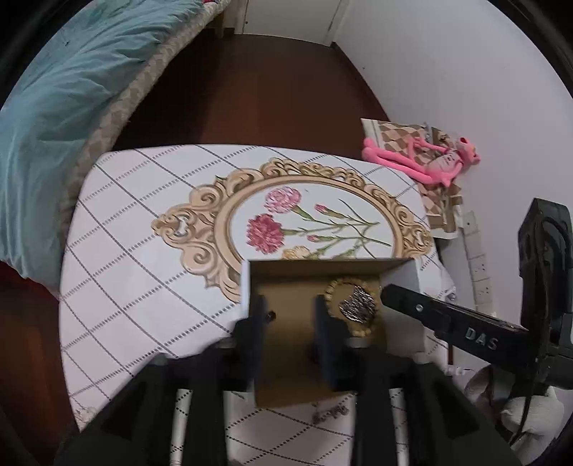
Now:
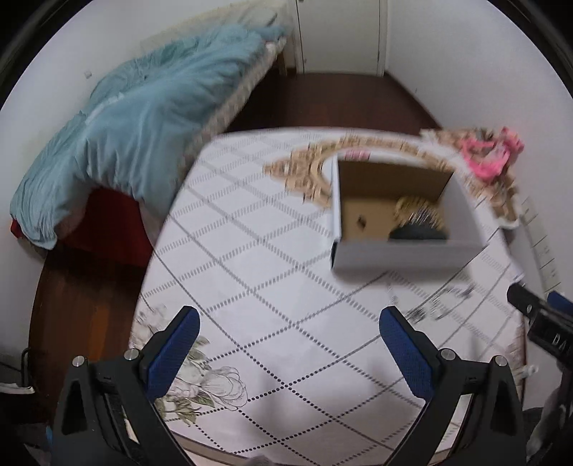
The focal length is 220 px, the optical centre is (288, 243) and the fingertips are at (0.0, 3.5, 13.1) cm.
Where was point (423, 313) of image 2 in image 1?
[344, 408]
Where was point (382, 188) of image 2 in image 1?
[310, 272]
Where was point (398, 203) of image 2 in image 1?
[329, 289]
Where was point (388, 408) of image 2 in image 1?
out of view
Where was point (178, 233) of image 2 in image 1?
[74, 321]
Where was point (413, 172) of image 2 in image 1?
[353, 262]
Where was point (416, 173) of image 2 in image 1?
[357, 262]
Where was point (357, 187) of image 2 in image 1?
[276, 273]
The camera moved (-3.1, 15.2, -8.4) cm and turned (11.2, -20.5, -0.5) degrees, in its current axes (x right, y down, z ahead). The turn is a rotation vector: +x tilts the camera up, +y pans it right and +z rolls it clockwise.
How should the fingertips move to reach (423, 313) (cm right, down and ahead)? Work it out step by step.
Same point in image 1: (344, 408)
Lens distortion: too large to triangulate
Depth ≈ 21.2 cm
Right of the camera ≈ 15.8 cm
Down from the camera ≈ 8.1 cm
From the fingertips = (right, down, depth) − fingertips = (15.8, 8.1, 21.2) − (0.0, 3.5, 13.1) = (15.8, 4.6, 8.1) cm
Would closing now pinch that exact spot? no
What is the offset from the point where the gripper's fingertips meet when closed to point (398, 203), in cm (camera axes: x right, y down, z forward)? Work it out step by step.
Same point in image 1: (329, 289)
Lens distortion: large, but it mostly cancels out here
Without the rotation = (329, 289) rotated by (-11.2, 20.5, 0.5) degrees = (427, 349)
Shift in y = 349 − 203 = 146 px
Pixels from centre = 349 − 243 = 106 px
Depth = (focal length × move down − pixels from centre × move ahead) / shift = (220 × 15.2 − 106 × (-8.4)) / 146 = (3344 − (-890.4)) / 146 = 4234.4 / 146 = 29.0 cm
Right of the camera ≈ 16.2 cm
Down from the camera ≈ -5.8 cm
From the fingertips = (right, down, depth) − fingertips = (16.2, -5.8, 29.0) − (0.0, 3.5, 13.1) = (16.2, -9.3, 15.9) cm
Would closing now pinch that exact spot? no
